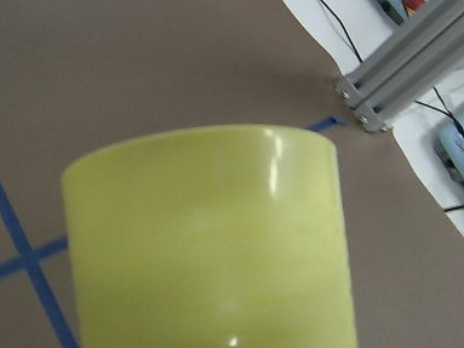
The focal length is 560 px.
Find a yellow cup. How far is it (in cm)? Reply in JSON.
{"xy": [206, 233], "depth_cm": 11.4}
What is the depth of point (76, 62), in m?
0.508
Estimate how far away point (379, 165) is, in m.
0.578
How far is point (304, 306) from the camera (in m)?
0.117
